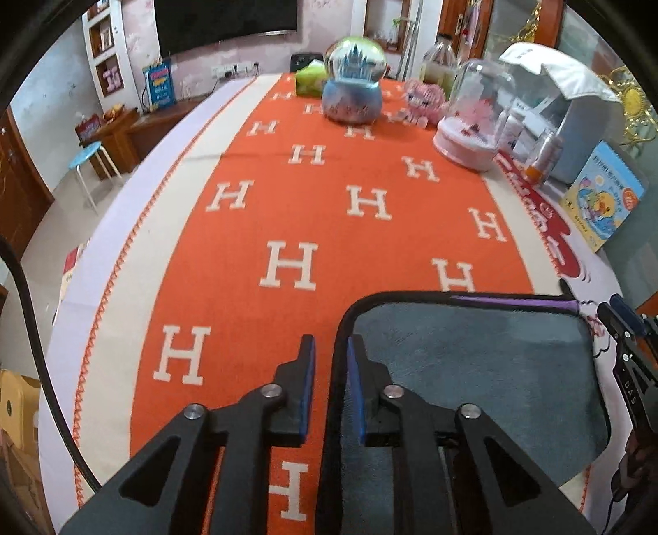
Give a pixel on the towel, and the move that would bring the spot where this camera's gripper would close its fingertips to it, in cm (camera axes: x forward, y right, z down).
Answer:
[473, 370], offset (2.7, 10.8, 3.3)

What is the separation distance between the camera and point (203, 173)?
0.912 feet

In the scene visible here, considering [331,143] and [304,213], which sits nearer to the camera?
[304,213]

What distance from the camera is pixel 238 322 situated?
0.18 metres

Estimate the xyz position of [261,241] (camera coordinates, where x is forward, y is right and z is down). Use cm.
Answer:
(22.3, -6.0, -3.4)

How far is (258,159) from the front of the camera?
0.29m

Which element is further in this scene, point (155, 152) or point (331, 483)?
point (155, 152)

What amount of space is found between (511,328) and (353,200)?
0.655 ft

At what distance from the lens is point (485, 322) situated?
0.586ft

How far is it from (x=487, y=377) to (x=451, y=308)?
0.210ft

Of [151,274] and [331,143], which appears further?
[331,143]

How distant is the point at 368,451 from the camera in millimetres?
130

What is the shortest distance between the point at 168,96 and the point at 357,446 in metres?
2.44

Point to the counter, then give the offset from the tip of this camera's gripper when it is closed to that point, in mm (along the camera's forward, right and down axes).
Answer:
(135, 229), offset (97, -222, -91)

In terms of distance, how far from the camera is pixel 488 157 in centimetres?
29.6

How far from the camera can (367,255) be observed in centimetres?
21.9

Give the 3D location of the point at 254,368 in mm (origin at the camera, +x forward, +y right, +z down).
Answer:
(165, -51, 62)

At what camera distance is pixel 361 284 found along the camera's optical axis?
20.4 centimetres

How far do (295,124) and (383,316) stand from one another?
336 millimetres
